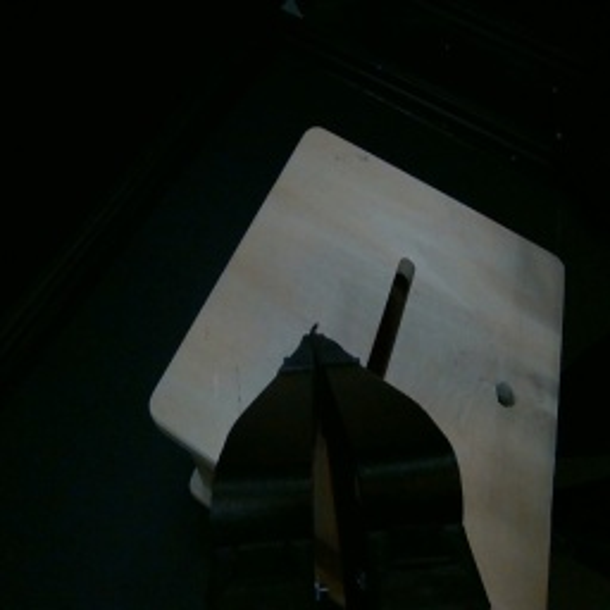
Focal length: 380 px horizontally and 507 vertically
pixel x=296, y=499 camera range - 3 inches
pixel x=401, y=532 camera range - 3 inches
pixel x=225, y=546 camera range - 3 inches
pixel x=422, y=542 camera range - 3 inches
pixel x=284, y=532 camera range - 3 inches
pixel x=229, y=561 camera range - 3 inches
